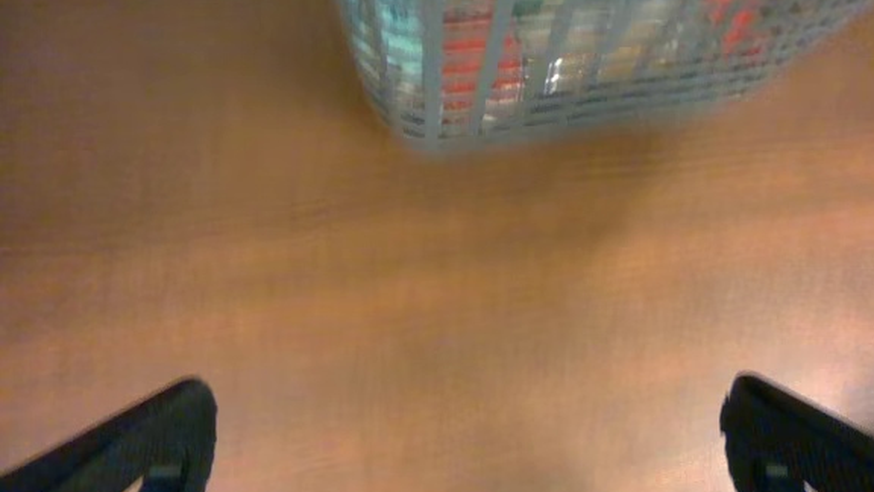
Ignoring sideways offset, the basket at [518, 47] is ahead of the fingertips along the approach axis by 9.1 inches.
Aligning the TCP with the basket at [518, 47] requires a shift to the right.
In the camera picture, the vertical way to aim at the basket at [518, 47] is up.
